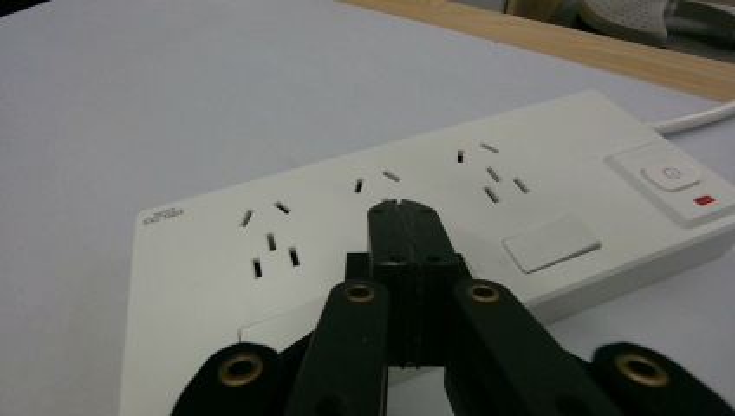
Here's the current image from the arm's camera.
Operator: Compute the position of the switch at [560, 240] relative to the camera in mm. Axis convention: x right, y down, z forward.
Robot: (64, 11, 124)
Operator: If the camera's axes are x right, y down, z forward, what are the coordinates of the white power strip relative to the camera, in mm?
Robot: (76, 2, 131)
